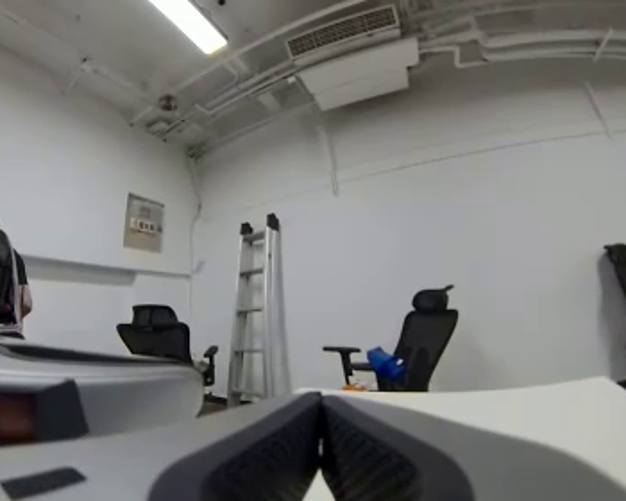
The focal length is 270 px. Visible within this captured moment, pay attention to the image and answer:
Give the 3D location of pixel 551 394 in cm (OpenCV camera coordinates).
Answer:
(51.2, 30.9, 41.4)

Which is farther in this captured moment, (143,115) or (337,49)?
(143,115)

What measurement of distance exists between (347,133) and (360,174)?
51.2cm

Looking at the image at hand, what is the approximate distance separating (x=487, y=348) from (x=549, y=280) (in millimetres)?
747

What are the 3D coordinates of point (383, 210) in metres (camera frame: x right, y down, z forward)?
(0.638, -0.367, 2.369)

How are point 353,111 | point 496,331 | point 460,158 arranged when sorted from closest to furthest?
point 496,331
point 460,158
point 353,111

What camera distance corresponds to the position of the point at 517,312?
5.789 feet

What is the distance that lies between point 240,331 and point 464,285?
205.9 centimetres

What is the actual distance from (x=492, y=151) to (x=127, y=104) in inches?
144.57

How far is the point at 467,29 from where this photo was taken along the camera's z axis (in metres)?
1.68

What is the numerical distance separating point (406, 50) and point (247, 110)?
1.97 m

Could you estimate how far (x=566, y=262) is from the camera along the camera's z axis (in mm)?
1652

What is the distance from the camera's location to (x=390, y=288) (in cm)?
222.6

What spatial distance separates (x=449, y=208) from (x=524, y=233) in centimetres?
66.4

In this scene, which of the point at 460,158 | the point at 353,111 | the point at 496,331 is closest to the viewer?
the point at 496,331

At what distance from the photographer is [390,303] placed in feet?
7.22

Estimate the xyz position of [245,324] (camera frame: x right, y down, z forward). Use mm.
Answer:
(-669, 735, 2576)

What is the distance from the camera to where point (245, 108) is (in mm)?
3020

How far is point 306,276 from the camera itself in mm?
2554

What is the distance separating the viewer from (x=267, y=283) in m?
2.44

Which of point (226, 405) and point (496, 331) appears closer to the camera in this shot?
point (496, 331)

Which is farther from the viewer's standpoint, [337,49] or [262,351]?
[262,351]

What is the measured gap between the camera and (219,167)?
10.733 ft
